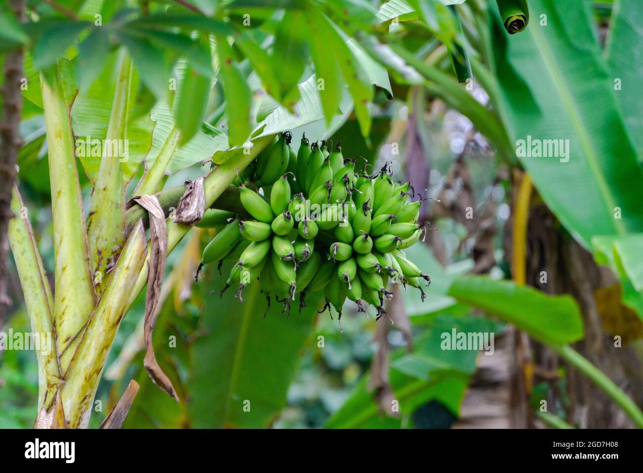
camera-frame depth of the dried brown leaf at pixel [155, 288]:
56.2 inches
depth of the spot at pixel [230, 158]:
61.1 inches
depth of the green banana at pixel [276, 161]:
64.8 inches
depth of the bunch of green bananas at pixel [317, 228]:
60.9 inches
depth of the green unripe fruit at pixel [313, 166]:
65.6 inches
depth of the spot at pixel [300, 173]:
67.2 inches
